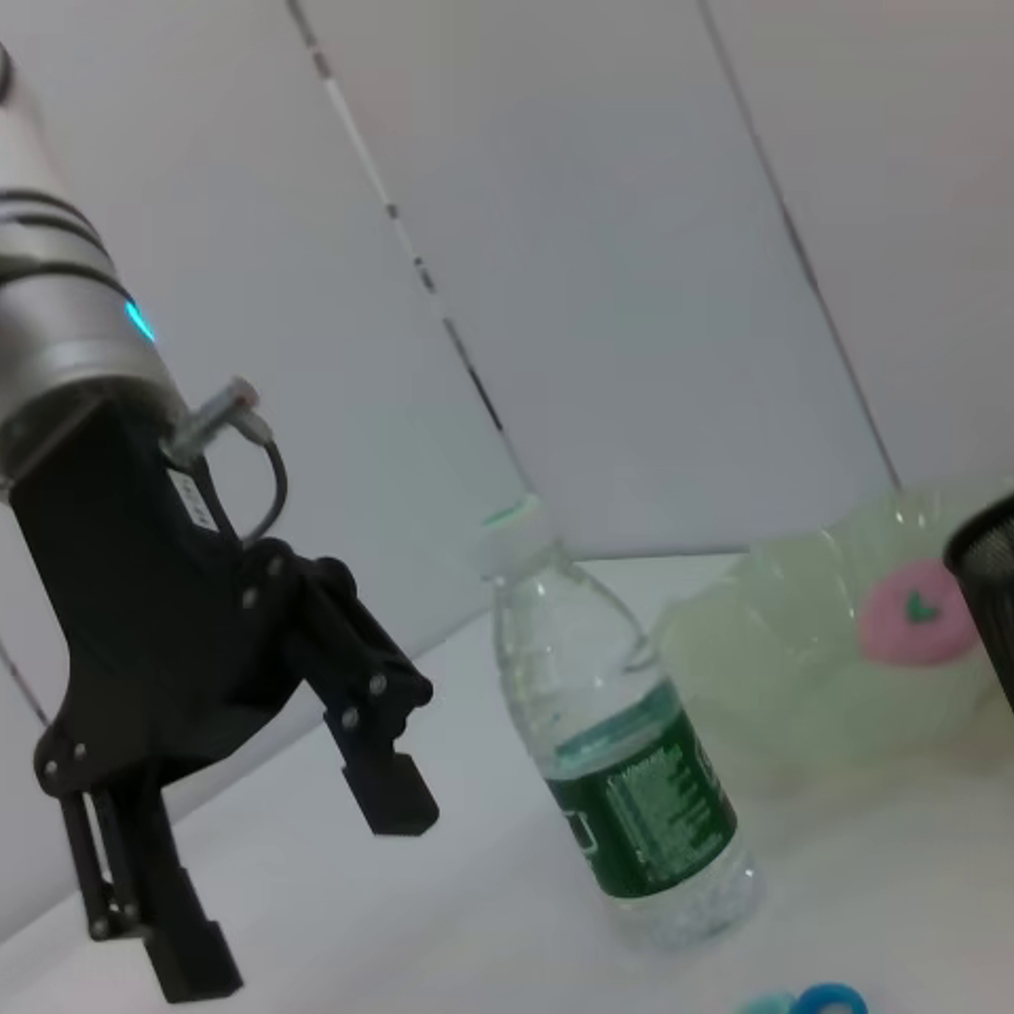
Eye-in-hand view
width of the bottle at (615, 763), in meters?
0.059
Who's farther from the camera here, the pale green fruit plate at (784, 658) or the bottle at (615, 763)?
pale green fruit plate
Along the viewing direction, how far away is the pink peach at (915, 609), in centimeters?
56.7
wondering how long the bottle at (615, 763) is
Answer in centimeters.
17.4
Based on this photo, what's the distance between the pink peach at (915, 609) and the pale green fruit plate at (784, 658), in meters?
0.104
